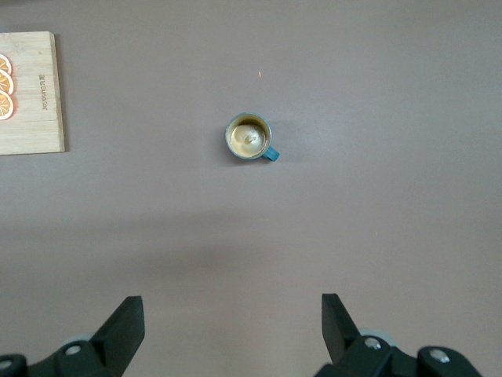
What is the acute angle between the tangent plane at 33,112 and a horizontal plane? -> 2°
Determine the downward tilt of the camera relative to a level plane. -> 85°
